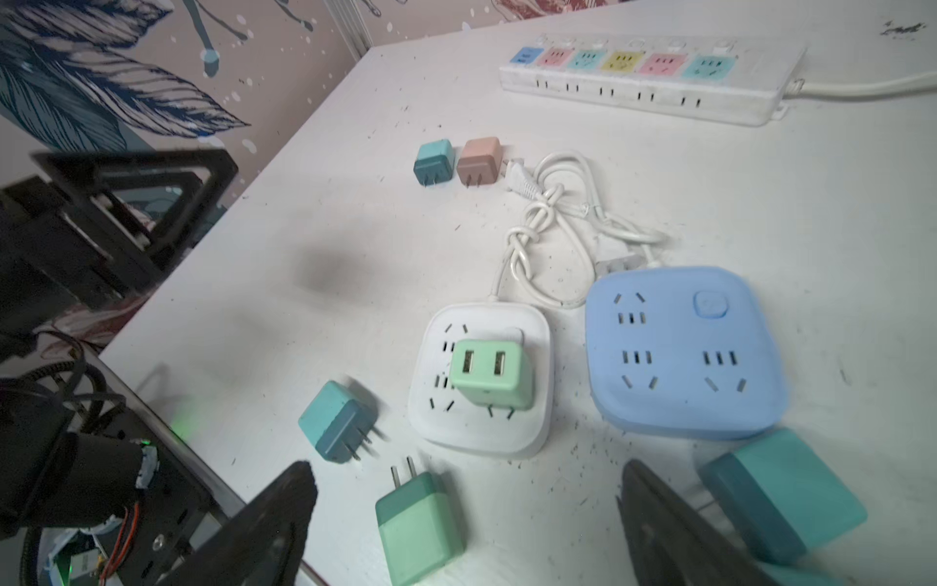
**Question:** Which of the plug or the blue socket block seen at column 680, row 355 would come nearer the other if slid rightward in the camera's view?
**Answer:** the plug

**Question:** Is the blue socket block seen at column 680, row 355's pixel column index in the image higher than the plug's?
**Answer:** yes

